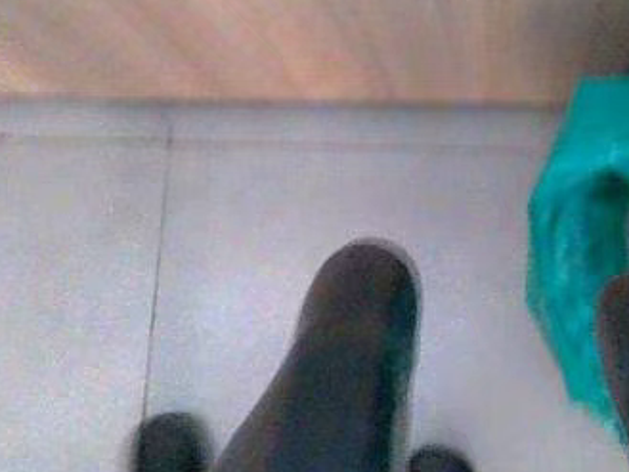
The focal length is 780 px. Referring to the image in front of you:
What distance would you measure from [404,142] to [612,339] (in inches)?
23.42

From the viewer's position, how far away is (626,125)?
1.216 ft

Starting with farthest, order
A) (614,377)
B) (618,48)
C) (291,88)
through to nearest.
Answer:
1. (291,88)
2. (618,48)
3. (614,377)

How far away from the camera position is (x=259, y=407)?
0.233 feet

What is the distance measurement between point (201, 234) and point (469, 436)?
0.298 metres

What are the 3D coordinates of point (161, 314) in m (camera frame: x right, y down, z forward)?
(-0.135, 0.071, 0.700)

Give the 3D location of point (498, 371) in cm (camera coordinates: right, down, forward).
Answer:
(15.4, 11.4, 62.2)

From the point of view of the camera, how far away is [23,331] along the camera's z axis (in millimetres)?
729

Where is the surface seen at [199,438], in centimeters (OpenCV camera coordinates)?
(-9.8, 17.6, 67.1)

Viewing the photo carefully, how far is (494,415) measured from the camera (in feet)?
2.023

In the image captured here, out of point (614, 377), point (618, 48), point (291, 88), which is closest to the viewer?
point (614, 377)

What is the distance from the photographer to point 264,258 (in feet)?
2.259

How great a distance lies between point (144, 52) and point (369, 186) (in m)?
0.215

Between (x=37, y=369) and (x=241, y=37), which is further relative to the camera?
(x=37, y=369)

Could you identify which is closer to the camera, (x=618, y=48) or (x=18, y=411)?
(x=618, y=48)

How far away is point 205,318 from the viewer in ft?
2.264

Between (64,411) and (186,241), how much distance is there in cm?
18.6

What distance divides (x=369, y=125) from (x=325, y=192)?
7.2cm

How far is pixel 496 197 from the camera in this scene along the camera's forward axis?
64.6cm

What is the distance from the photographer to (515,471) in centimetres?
60.5

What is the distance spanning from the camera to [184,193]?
718 mm

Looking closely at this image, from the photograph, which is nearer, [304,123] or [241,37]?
[241,37]

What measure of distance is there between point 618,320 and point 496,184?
1.886 ft
